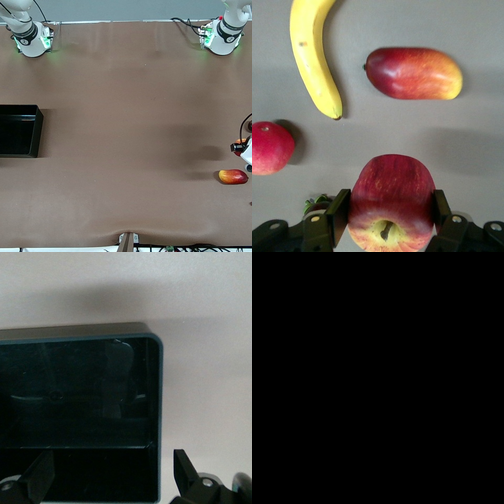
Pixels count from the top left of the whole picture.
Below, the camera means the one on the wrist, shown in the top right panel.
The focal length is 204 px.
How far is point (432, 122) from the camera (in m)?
0.299
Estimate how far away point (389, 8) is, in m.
0.266
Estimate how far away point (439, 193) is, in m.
0.148
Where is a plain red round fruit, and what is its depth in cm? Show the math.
Pixel: (264, 147)
Opposite edges: (264, 121), (264, 174)
Apparent span = 174 - 121 = 53 px
True span ≈ 7.8 cm
Depth = focal length * true span / apparent span = 204 * 7.8 / 53 = 30.0 cm
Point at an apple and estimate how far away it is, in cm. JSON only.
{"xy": [391, 202], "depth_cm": 12.7}
